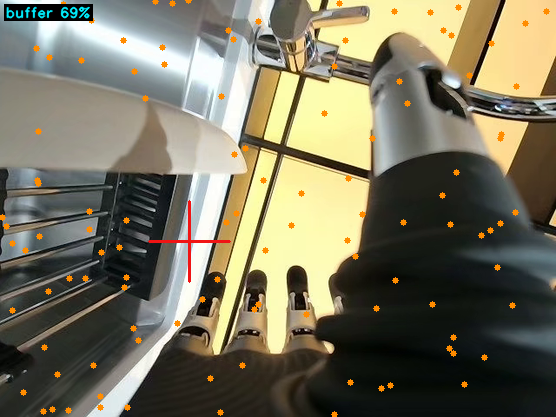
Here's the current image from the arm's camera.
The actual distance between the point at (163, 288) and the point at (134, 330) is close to 57 mm.
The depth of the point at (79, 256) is 295 mm.
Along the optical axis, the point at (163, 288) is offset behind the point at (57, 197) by 92 mm.
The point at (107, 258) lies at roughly 312 mm from the camera.
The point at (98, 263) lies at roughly 311 mm from the camera.
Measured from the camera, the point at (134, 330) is 332 mm away.
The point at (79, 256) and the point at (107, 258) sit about 27 mm from each other.
